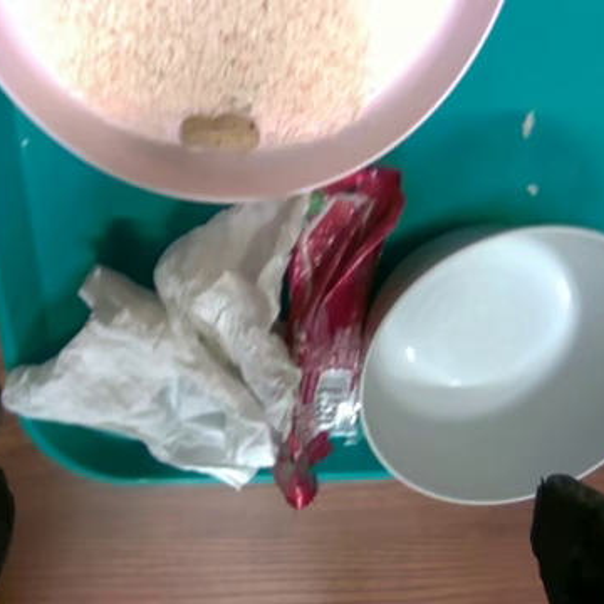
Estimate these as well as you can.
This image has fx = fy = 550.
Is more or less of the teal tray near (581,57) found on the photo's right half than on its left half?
more
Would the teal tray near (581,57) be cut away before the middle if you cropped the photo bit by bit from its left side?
no
